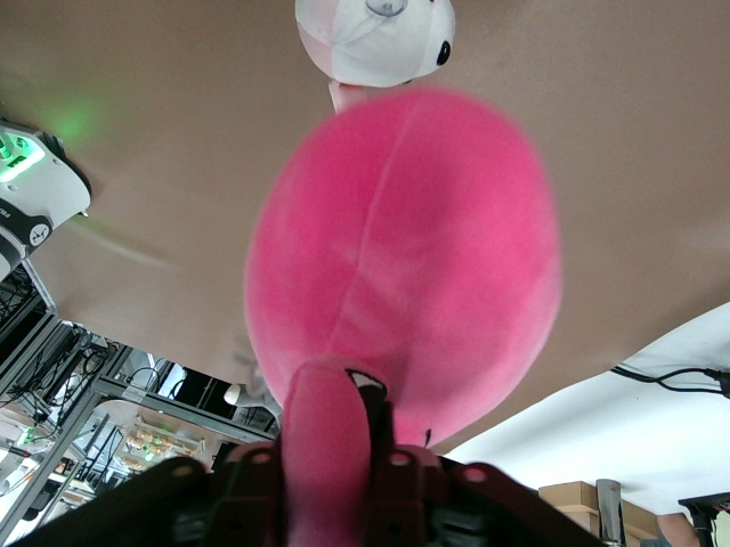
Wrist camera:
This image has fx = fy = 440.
Query: How far off is the surface at (558, 174) from whoever took this picture?
Result: approx. 51.0 centimeters
Query: Check the photo: how much farther is the surface at (245, 239) than the surface at (169, 84)?
Result: approx. 21.1 centimeters
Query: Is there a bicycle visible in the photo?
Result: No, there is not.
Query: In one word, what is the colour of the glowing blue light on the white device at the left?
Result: Green
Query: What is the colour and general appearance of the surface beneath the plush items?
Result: A plain brown surface
Query: Straight-line distance, the point at (376, 33) to the surface at (538, 254)?
Result: approx. 19.8 centimeters
Query: Distance of the point at (376, 33) from the lens?
Result: approx. 28.7 centimeters
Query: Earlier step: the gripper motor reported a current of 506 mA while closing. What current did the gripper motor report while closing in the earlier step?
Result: The gripper motor reported a current of 506 mA.
